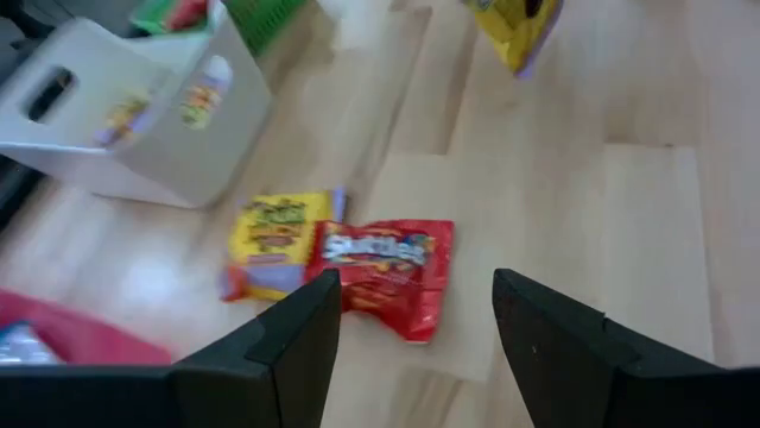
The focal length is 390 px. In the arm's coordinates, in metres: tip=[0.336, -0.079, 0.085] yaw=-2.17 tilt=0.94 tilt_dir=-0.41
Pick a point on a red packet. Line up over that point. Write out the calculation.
Red packet: at (388, 256)
Where the gripper would land: (454, 357)
Error right in the image ≈ -0.029 m
Error up in the image ≈ 0.052 m
Image right, in the arm's axes = (cos(yaw), sin(yaw)) = (cos(-2.17), sin(-2.17)) = (-0.564, -0.826)
Image up, in the arm's axes = (-sin(yaw), cos(yaw)) = (0.826, -0.564)
Move = error right · image right + error up · image up = -0.029 · (-0.564, -0.826) + 0.052 · (0.826, -0.564) = (0.059, -0.005) m
Target = tip + move = (0.336, -0.079) + (0.059, -0.005) = (0.395, -0.084) m
Distance to move = √(0.059² + (-0.005)²) = 0.059 m
Lined up before moving (within 0.02 m)? 0.059 ≥ 0.02, so no
